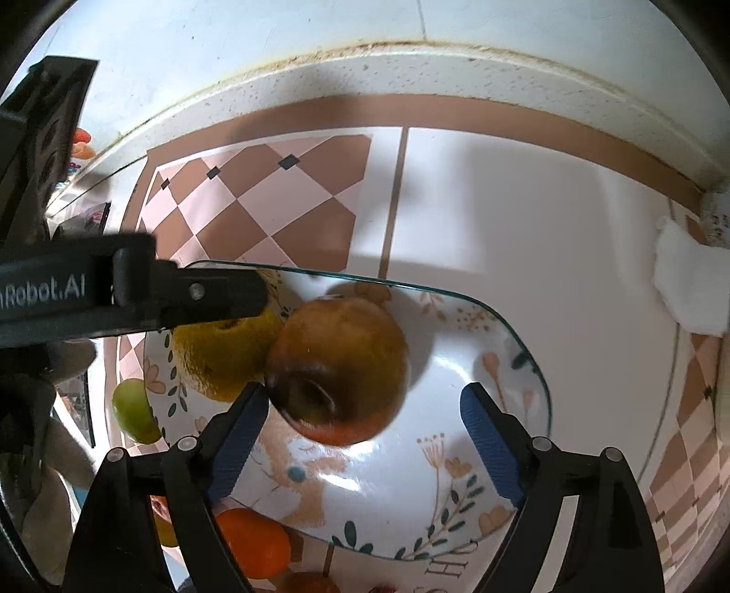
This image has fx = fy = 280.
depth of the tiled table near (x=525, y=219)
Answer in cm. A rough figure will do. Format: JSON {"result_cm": 14}
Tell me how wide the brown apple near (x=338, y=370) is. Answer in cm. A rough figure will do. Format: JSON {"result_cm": 6}
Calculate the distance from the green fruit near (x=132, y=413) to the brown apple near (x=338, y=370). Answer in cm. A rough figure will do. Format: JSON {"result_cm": 20}
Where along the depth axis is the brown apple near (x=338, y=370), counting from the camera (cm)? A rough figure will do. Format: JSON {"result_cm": 9}
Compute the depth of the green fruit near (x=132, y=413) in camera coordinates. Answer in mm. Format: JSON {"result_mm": 160}
